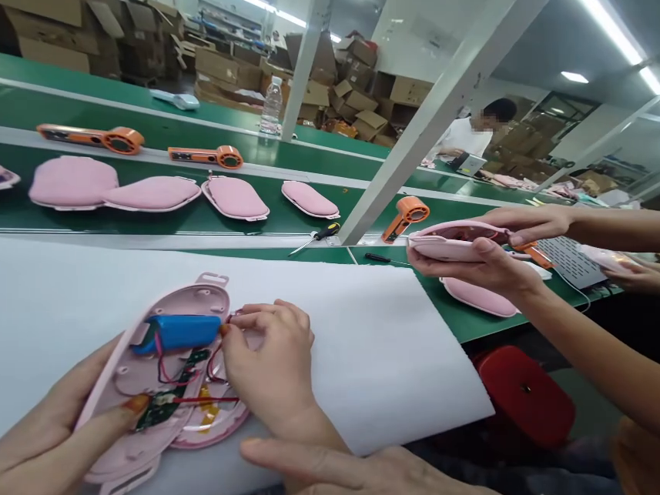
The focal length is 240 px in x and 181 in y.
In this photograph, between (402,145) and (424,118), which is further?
(402,145)

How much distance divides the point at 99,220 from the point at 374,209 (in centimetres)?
50.3

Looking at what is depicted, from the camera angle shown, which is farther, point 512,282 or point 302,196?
point 302,196

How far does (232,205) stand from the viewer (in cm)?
50.3

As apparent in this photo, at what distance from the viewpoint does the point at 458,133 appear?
163.0cm

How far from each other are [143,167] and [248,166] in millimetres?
235

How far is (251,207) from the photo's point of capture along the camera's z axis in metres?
0.51

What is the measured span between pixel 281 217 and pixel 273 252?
0.555 feet

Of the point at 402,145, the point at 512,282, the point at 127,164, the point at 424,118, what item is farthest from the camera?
the point at 127,164

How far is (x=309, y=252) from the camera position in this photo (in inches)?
19.48

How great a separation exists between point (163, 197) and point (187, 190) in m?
0.06

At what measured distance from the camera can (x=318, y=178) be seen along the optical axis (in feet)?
2.46

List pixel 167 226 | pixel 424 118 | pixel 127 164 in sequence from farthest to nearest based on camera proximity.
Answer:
1. pixel 127 164
2. pixel 167 226
3. pixel 424 118

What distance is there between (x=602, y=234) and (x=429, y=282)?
297 mm

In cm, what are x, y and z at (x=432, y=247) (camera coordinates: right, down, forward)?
(11.7, 0.0, 26.6)

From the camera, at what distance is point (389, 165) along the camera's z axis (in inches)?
14.97

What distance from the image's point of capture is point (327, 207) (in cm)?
59.7

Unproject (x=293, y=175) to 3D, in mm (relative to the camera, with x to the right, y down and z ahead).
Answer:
(-105, -284, 735)

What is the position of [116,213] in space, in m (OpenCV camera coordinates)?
(-0.400, -0.086, 0.507)

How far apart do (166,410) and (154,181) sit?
47.3 cm

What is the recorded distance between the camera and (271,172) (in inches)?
28.26

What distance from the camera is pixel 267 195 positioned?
63.4cm
